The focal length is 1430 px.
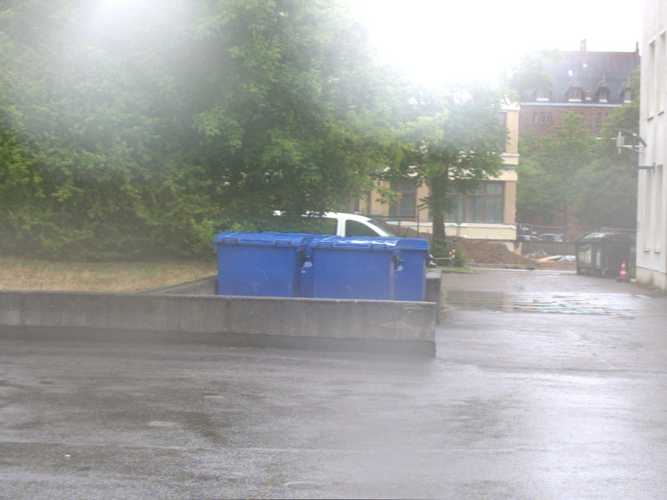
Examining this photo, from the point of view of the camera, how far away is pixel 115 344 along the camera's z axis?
49.9 feet

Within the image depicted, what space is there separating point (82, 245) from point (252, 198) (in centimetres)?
459

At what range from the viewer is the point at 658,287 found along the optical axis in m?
38.5

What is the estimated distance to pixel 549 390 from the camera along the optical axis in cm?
1333

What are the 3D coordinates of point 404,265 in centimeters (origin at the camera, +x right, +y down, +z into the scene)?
(97, 21, 1956)

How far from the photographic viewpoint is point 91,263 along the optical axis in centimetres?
2326

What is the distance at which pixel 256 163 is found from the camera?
997 inches

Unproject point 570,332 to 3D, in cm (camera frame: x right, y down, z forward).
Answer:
(357, 124, 2157)

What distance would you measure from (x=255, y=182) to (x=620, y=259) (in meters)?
21.4

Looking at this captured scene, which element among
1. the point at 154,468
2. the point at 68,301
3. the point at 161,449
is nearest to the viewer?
the point at 154,468

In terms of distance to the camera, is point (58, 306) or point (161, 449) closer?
point (161, 449)

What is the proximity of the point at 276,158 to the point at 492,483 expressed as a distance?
1563 cm

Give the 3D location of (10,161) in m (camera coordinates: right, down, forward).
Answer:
(-5.45, -1.48, 24.03)

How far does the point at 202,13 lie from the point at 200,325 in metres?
9.17

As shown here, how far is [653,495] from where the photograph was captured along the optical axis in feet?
27.4

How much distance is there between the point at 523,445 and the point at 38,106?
1524 centimetres

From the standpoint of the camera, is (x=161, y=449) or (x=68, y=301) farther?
(x=68, y=301)

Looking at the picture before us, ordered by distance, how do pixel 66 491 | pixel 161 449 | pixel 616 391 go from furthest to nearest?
pixel 616 391 > pixel 161 449 > pixel 66 491

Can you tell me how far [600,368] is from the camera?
605 inches

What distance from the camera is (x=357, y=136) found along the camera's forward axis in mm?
24175

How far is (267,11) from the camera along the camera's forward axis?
2290 cm

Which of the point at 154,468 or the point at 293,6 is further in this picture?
the point at 293,6

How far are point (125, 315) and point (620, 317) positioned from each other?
1407 cm
